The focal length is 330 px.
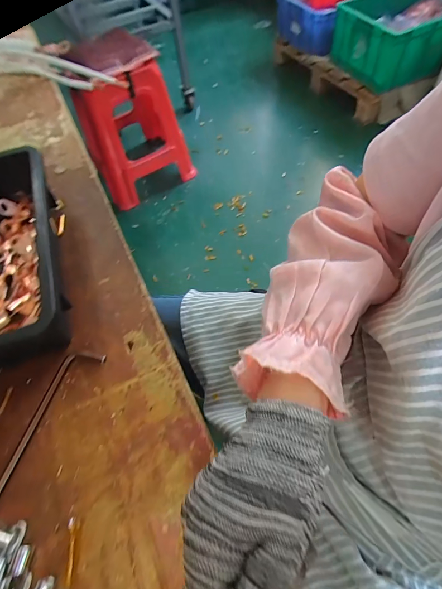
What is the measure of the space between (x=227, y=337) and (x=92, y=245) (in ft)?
0.701

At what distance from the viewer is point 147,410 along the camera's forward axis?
0.889 ft

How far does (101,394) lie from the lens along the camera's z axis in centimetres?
28.2

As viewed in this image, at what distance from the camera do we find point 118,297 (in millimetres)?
333

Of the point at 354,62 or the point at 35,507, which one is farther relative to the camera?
the point at 354,62

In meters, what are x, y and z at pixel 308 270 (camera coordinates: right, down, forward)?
(0.065, -0.018, 0.242)

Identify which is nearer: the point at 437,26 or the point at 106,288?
the point at 106,288

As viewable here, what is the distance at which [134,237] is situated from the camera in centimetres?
143.1

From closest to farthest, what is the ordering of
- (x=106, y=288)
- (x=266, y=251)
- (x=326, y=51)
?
1. (x=106, y=288)
2. (x=266, y=251)
3. (x=326, y=51)

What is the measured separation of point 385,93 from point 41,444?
1.905 metres

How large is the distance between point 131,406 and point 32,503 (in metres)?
0.096

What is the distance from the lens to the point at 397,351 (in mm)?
202

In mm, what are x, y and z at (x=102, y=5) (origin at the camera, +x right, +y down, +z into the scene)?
(-679, -1665, 1872)

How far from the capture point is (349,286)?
22.4cm

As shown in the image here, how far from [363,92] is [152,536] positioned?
1.866m

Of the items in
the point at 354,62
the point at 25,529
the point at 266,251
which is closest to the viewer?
the point at 25,529

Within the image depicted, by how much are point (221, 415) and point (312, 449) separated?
0.936 ft

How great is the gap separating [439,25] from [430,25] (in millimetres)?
36

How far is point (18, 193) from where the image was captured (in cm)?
38.8

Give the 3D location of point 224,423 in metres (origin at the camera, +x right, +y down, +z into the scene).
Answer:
(0.005, 0.167, 0.423)

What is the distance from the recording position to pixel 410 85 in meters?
1.533

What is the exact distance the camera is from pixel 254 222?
1371 millimetres

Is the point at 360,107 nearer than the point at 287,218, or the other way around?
the point at 287,218
